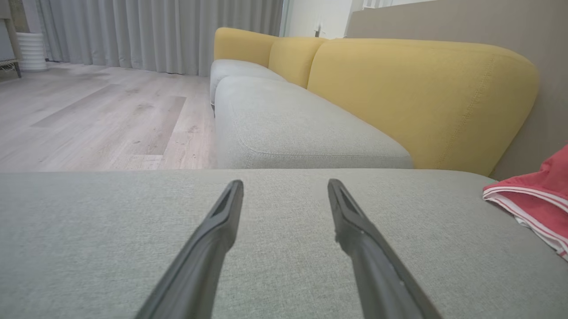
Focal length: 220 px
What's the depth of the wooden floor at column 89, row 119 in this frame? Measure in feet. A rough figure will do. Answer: approximately 4 feet
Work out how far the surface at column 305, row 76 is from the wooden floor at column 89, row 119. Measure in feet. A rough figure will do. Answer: approximately 5 feet
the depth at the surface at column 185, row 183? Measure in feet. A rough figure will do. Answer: approximately 1 foot
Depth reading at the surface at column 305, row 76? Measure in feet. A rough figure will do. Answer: approximately 5 feet
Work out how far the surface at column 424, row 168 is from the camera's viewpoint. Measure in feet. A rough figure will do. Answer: approximately 2 feet
